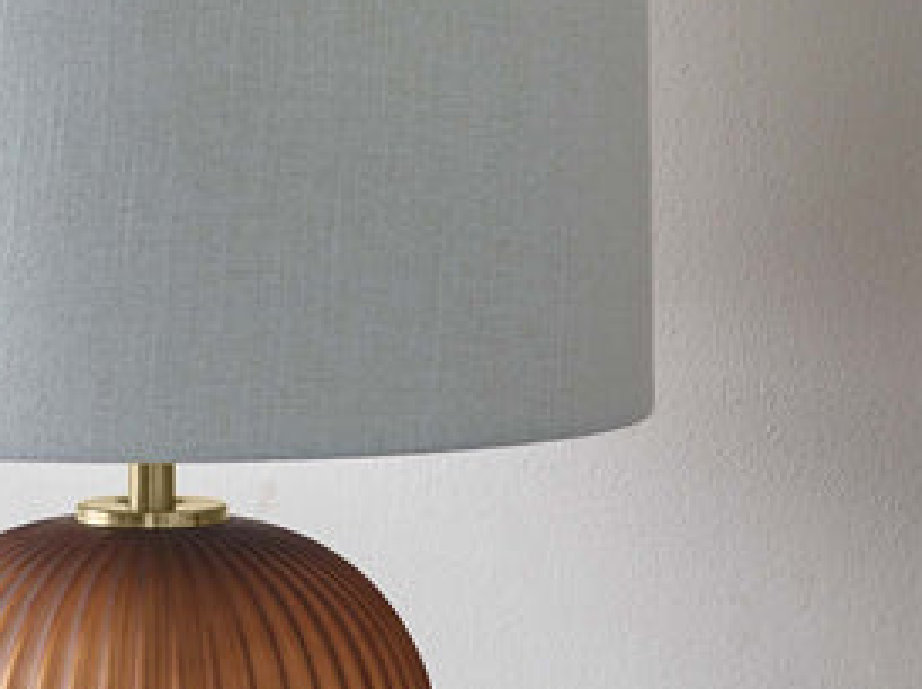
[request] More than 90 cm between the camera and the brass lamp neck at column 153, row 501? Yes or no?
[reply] yes
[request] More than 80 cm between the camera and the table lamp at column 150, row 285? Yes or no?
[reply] yes
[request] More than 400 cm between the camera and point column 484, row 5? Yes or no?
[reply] no
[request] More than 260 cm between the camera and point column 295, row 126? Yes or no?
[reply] no
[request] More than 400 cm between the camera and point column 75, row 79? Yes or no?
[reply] no
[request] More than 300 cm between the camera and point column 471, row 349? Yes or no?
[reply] no
